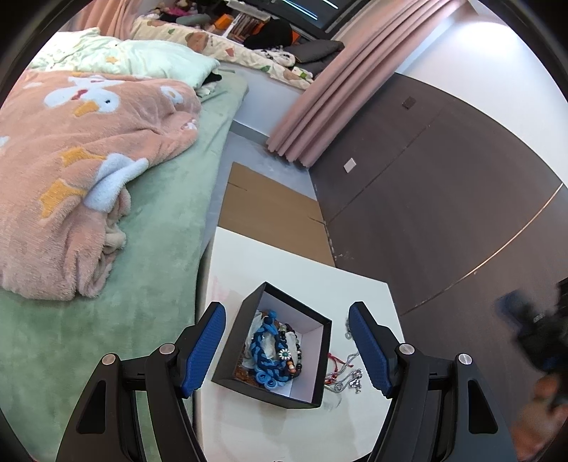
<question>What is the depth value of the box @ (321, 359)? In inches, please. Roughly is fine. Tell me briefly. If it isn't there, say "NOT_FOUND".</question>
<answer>Somewhere near 9 inches.</answer>
